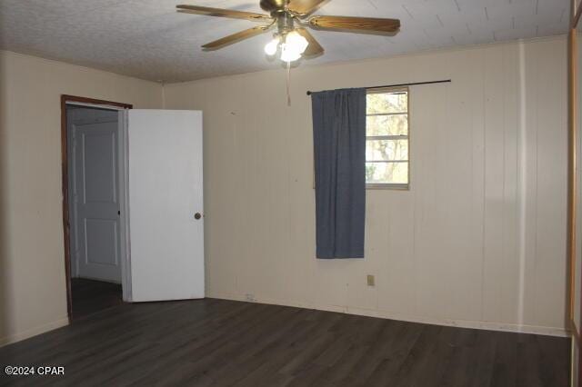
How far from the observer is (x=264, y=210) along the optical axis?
4809 mm

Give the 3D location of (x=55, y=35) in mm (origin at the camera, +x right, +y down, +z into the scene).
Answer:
(-1804, -1206, 3441)

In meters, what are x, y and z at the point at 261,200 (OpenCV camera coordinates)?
(-0.32, 0.07, 4.82)

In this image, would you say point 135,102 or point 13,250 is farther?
point 135,102

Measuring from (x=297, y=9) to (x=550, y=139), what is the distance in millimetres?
2536

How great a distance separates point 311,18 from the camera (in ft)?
8.16

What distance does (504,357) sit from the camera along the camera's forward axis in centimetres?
332

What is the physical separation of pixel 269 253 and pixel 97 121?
9.72ft

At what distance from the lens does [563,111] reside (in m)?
3.63

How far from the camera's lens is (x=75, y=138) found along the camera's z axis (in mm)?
6094

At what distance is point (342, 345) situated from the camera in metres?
3.60

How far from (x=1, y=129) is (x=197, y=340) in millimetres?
2388

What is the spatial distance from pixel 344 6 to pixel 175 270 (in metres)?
3.26

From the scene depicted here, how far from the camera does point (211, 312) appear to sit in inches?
178

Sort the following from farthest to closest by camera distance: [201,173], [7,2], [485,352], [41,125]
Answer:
[201,173] → [41,125] → [485,352] → [7,2]

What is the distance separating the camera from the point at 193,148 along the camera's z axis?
4.92 metres

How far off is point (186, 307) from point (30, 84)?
2.56 metres

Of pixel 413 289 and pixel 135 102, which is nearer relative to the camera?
pixel 413 289

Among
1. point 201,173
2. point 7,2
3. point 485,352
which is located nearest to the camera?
point 7,2

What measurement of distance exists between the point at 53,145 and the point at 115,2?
6.13ft

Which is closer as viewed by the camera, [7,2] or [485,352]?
[7,2]

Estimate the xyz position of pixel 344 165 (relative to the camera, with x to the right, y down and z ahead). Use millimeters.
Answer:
(507, -265, 4293)

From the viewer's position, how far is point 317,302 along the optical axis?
456cm
